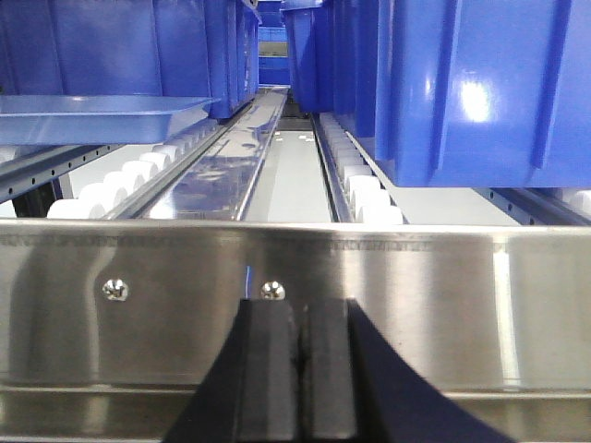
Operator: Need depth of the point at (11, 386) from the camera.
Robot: 7.7 in
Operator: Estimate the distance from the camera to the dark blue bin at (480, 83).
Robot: 10.5 in
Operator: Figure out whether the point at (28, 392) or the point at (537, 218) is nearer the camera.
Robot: The point at (28, 392)
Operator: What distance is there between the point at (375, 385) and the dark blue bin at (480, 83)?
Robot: 9.2 in
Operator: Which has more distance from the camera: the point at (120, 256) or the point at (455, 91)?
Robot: The point at (455, 91)
